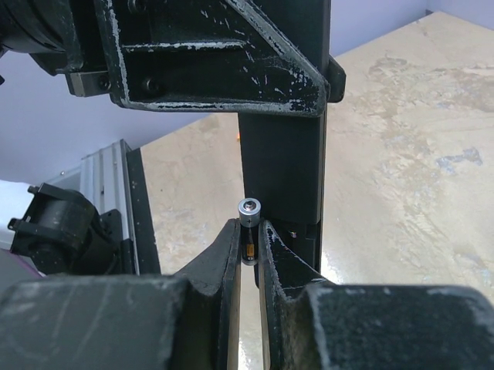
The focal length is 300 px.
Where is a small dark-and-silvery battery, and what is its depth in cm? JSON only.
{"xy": [249, 207], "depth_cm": 13.4}
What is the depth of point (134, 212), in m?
0.52
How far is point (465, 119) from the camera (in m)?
0.45
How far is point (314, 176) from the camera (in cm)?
12.6
